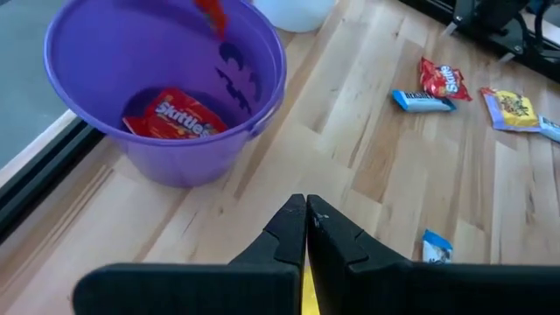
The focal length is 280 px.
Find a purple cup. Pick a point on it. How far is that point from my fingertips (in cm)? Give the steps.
Where the fingertips would meet: at (308, 209), depth: about 11.0 cm
Purple cup: at (131, 47), depth: about 23.8 cm
Forward = object depth - fingertip depth = 23.8 - 11.0 = 12.8 cm
Right of the fingertips: about -13.7 cm
Down from the fingertips: about -11.4 cm
Straight-line distance = sqrt(forward^2 + right^2 + down^2) = sqrt(12.8^2 + (-13.7)^2 + (-11.4)^2) = 21.9 cm
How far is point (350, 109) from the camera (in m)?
0.35
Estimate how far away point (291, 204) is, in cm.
9.3
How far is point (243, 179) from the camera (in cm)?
27.7
